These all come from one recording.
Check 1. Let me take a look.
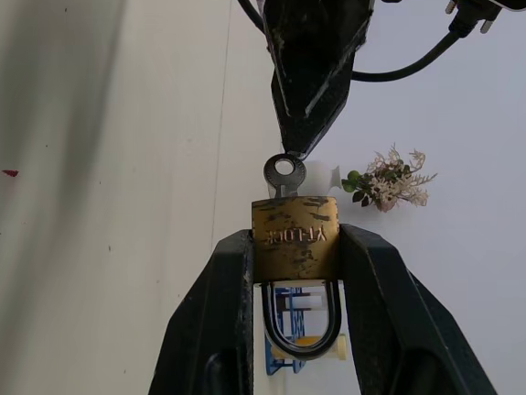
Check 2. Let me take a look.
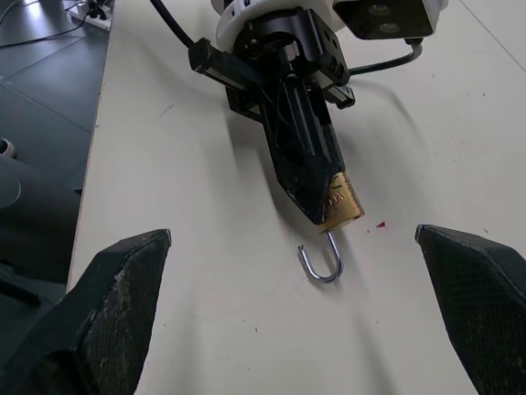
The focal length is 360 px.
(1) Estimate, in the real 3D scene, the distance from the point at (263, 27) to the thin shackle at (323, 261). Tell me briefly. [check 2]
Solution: That's roughly 12.1 cm.
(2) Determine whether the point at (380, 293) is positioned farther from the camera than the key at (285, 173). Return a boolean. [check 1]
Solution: False
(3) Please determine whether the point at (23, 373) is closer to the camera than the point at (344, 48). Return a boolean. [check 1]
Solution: False
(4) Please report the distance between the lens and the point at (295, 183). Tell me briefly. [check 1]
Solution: Around 11.1 cm.
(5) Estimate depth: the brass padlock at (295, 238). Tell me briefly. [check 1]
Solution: I'd estimate 9.6 cm.
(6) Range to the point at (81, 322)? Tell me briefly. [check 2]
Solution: About 5.8 cm.
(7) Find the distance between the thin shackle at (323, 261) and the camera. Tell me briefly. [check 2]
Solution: Estimated at 19.2 cm.
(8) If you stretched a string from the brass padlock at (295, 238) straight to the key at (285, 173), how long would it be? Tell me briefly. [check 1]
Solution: That's roughly 2.4 cm.
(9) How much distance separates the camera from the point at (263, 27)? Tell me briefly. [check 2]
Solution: About 17.4 cm from the camera.
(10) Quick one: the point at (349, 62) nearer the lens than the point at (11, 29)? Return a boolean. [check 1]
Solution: True
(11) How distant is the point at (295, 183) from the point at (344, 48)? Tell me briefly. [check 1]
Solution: That's roughly 4.3 cm.
